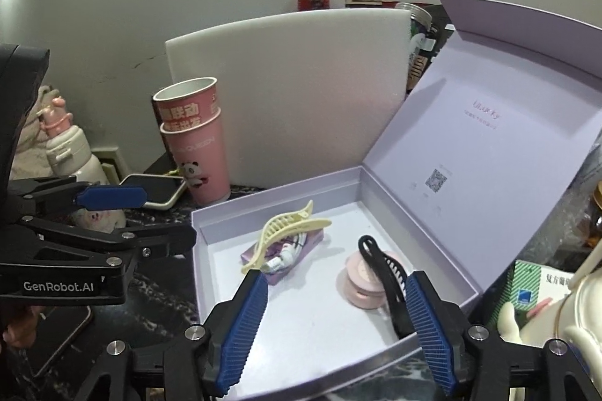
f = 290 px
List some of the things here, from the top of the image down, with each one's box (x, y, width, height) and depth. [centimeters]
- glass jar: [395, 2, 37, 68], 34.2 cm
- white foam sheet: [166, 8, 244, 180], 33.7 cm
- pink paper cup: [152, 77, 67, 55], 29.5 cm
- pink paper cup: [161, 109, 69, 97], 33.8 cm
- smartphone: [120, 174, 67, 36], 40.6 cm
- pale yellow hair clip: [241, 200, 90, 74], 30.3 cm
- black hair clip: [358, 235, 56, 104], 24.1 cm
- pink round case: [344, 251, 55, 58], 25.4 cm

